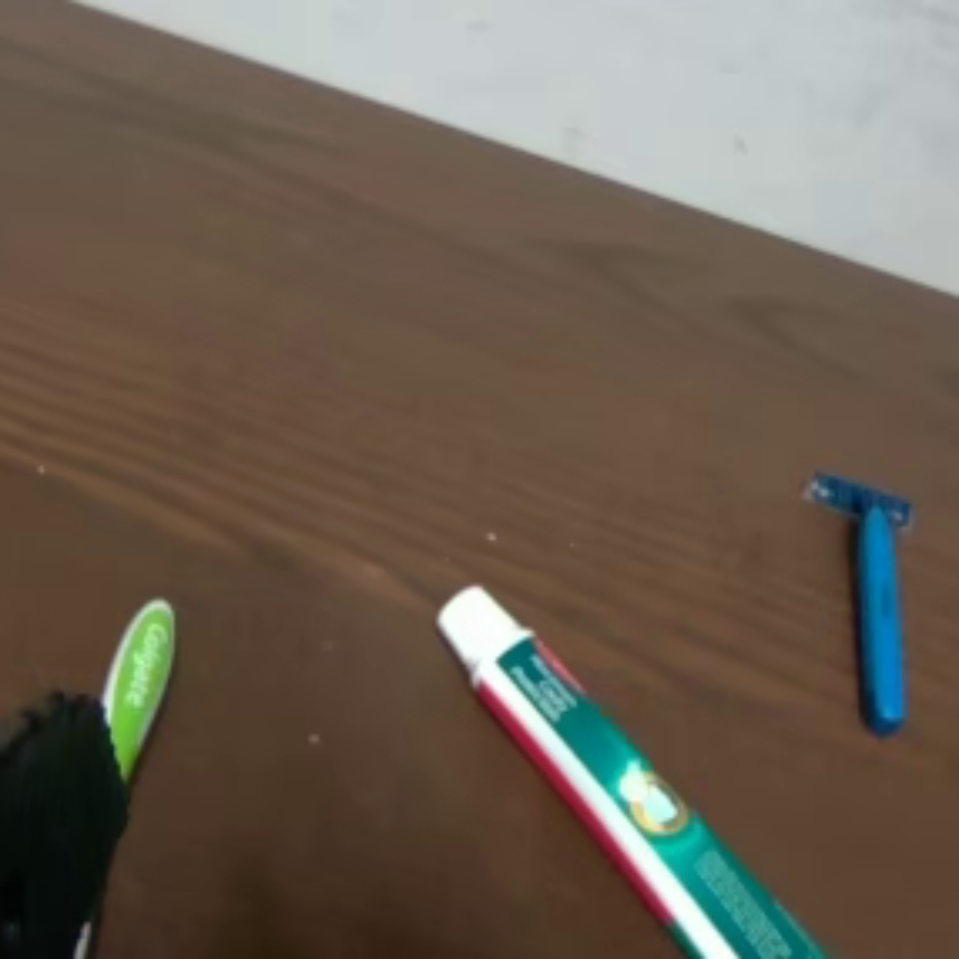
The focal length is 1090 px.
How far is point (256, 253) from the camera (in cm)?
44.9
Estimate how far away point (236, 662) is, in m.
0.28
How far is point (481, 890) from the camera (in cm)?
25.3
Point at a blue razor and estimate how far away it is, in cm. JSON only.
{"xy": [880, 508], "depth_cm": 40.3}
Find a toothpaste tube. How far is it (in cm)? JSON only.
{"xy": [702, 890], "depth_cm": 25.4}
